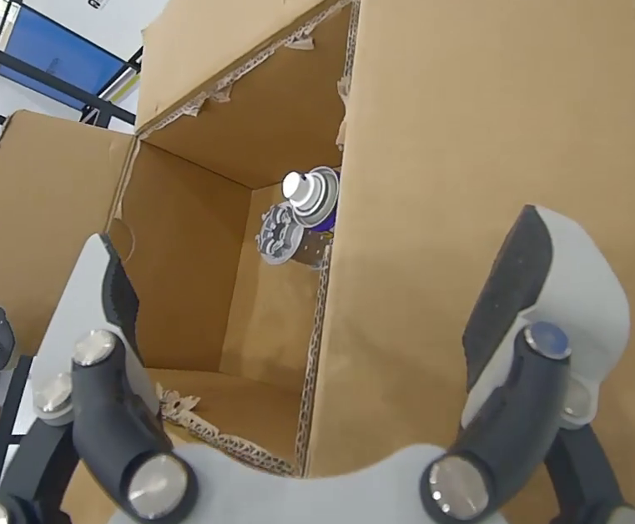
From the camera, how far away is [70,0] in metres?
2.866

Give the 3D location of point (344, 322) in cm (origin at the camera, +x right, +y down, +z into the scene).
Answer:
(0.9, 2.5, 16.0)

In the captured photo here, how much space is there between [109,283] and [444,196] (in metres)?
0.118

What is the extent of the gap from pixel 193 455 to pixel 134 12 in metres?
3.795

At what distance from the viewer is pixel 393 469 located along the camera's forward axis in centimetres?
6.7

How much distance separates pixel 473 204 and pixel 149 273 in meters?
0.360

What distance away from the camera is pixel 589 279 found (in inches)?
3.08

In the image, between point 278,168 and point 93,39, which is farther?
point 93,39

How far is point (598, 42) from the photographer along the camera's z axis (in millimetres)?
140

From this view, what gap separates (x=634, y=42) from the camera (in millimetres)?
136

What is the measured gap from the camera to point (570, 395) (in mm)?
80

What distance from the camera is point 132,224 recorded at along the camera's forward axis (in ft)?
1.347

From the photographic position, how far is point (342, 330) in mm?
159

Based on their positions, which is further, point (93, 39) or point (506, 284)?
point (93, 39)

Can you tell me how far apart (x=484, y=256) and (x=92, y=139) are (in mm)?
401

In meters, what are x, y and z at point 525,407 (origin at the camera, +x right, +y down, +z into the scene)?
(0.034, 0.024, 0.070)

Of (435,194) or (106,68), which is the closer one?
(435,194)
